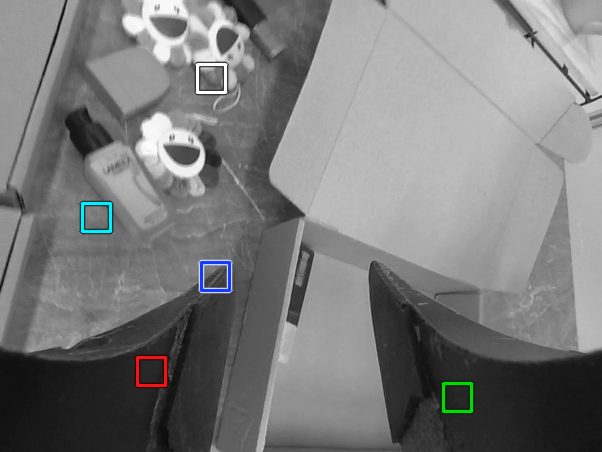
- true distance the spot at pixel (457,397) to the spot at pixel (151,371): 0.056m.
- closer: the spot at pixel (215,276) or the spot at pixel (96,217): The spot at pixel (215,276).
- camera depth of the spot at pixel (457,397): 0.065m.
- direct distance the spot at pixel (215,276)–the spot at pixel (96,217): 0.180m.
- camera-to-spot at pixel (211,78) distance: 0.323m.
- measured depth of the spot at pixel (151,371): 0.069m.
